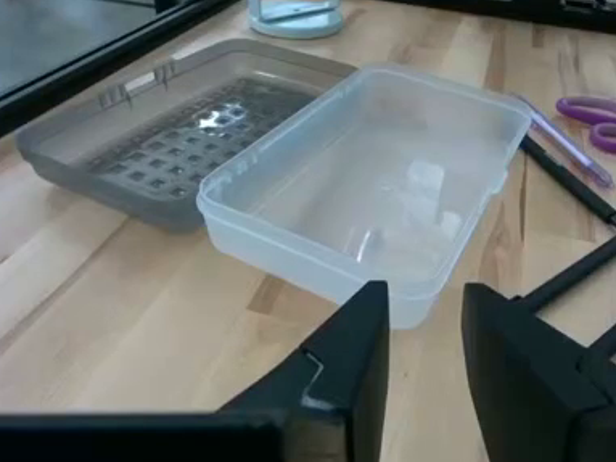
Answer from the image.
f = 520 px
The image puts pixel (484, 356) at a depth of three inches.
Of pixel (542, 26) and pixel (229, 82), the camera is closer to pixel (229, 82).
From pixel (484, 356) to the box at (375, 192) it is ten inches.
The segment joining pixel (316, 52) and pixel (550, 105) has a length of nine inches.
The distance from pixel (608, 171) to pixel (542, 26) is thirteen inches.
From the lens, the box at (375, 192) is about thirteen inches away.
Checking pixel (550, 105) against pixel (316, 52), the farther from the camera turns out to be pixel (316, 52).
